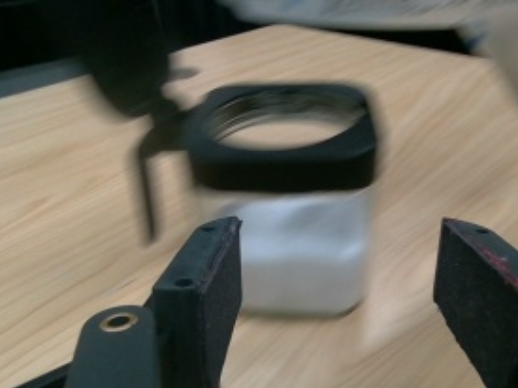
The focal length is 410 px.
Operator: Planning a pinch grasp: is the jar narrower than the 4 inches finger gap?
Robot: Yes.
Operator: What's the biggest dimension of the jar? Answer in a sentence.
Robot: I'd put the jar at 4.0 inches.
Operator: how far away is the jar from the camera in this shot
Tell me briefly.
Robot: 6.2 inches.
